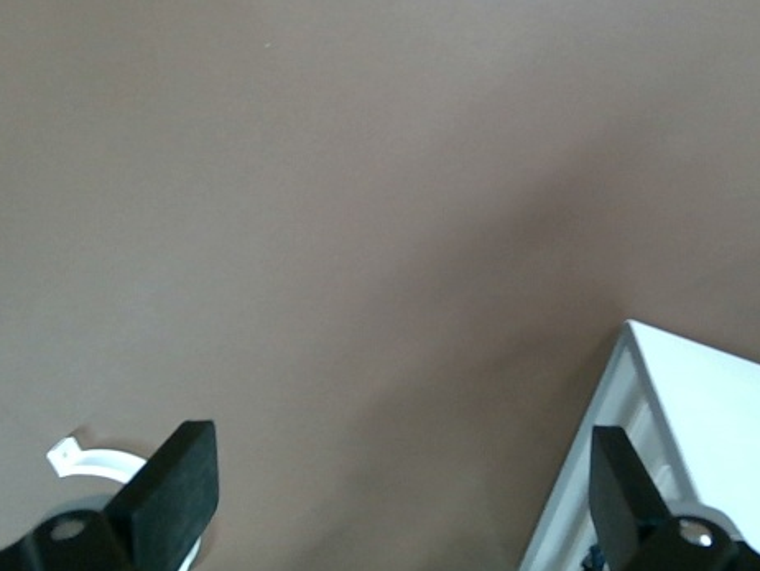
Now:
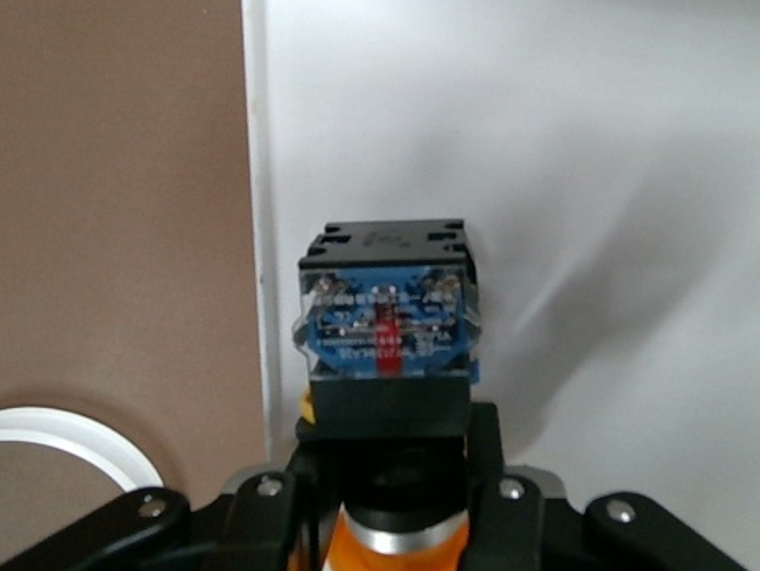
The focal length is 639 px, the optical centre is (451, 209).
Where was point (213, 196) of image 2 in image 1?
[304, 366]
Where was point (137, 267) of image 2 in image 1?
[237, 392]
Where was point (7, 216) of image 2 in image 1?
[162, 335]
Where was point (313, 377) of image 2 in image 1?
moved
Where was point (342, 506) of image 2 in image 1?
moved
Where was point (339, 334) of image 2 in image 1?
out of view
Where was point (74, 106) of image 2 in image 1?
[233, 285]
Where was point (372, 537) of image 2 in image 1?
out of view
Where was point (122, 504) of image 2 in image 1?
on the gripper
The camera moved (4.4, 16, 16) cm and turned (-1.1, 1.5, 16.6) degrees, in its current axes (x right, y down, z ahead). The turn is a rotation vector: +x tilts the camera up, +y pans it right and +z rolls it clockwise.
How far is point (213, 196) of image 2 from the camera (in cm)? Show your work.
In image 1: (304, 366)
Lens distortion: small
Corrected for the turn = (304, 366) rotated by (1.1, -1.5, -16.6) degrees = (337, 392)
Shift in y = 392 - 196 = 196 px
Pixels from centre = 392 - 209 = 183 px
Depth = (focal length * move down - pixels from centre * move ahead) / shift = (639 * 16 - 183 * 16) / 196 = (10224 - 2928) / 196 = 7296 / 196 = 37.2 cm
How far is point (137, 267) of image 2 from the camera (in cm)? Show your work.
In image 1: (237, 392)
Lens distortion: small
Corrected for the turn = (237, 392) rotated by (1.1, -1.5, -16.6) degrees = (280, 436)
Shift in y = 436 - 267 = 169 px
Pixels from centre = 436 - 209 = 227 px
Depth = (focal length * move down - pixels from centre * move ahead) / shift = (639 * 16 - 227 * 16) / 169 = (10224 - 3632) / 169 = 6592 / 169 = 39.0 cm
